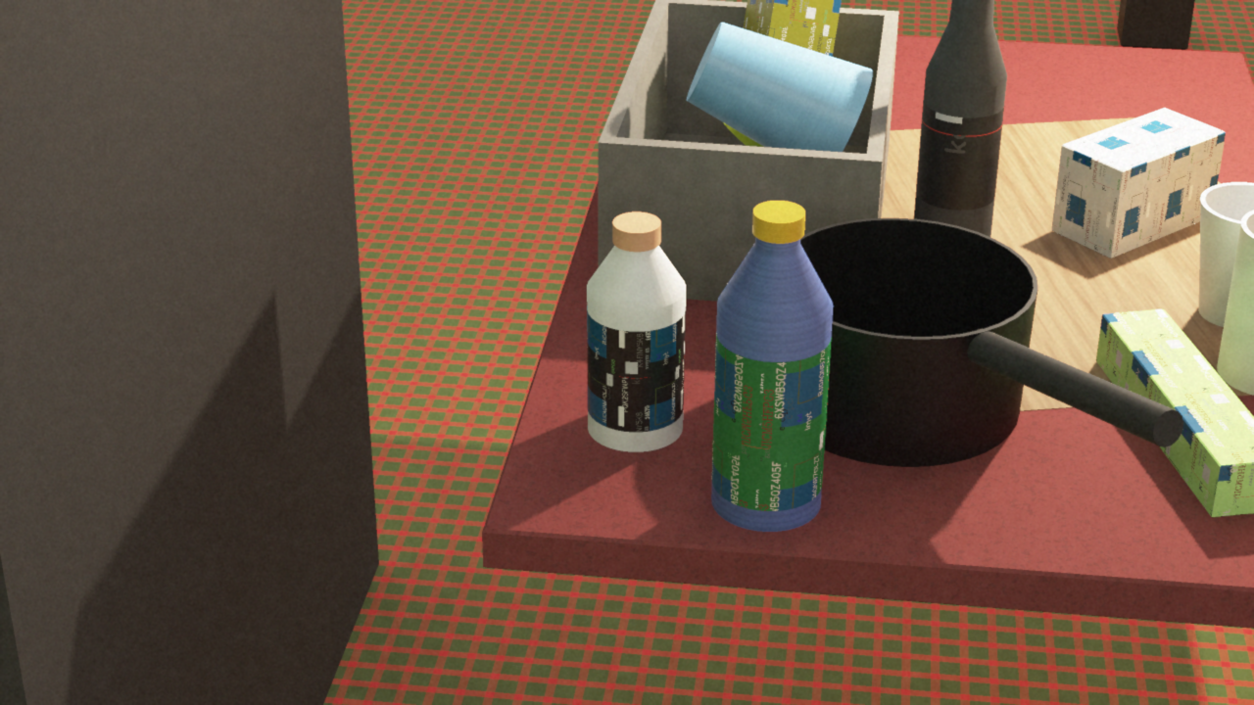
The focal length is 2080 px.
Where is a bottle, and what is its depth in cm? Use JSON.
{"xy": [636, 341], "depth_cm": 130.0}
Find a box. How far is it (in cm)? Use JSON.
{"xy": [1135, 181], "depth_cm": 156.0}
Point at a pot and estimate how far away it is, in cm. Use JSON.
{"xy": [950, 375], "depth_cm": 129.4}
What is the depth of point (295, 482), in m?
2.001
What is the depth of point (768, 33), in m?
1.607
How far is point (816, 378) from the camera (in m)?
1.222
